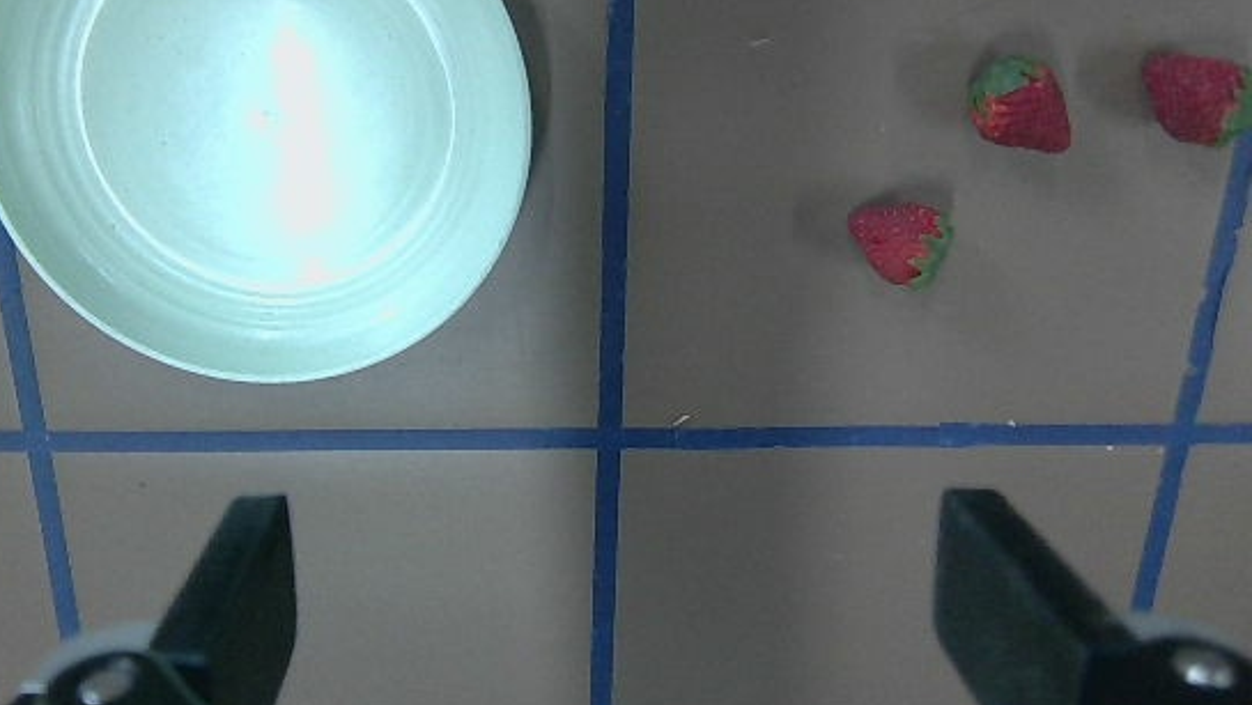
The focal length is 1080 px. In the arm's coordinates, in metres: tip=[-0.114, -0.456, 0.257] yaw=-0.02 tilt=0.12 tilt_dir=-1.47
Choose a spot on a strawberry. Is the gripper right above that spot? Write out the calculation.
Strawberry: pixel (901, 239)
Going straight down, the gripper lands at: (569, 139)
Gap right in the image: about 0.121 m
Gap up in the image: about -0.035 m
Image right, in the arm's axes = (cos(yaw), sin(yaw)) = (cos(-0.02), sin(-0.02)) = (1.000, -0.020)
Image up, in the arm's axes = (-sin(yaw), cos(yaw)) = (0.020, 1.000)
Move = gap right * image right + gap up * image up = 0.121 * (1.000, -0.020) + (-0.035) * (0.020, 1.000) = (0.120, -0.037) m
New position = tip + move = (-0.114, -0.456) + (0.120, -0.037) = (0.006, -0.493) m
Distance to move = sqrt(0.120^2 + (-0.037)^2) = 0.126 m
Lined up (within 0.02 m)? 0.126 >= 0.02, so no
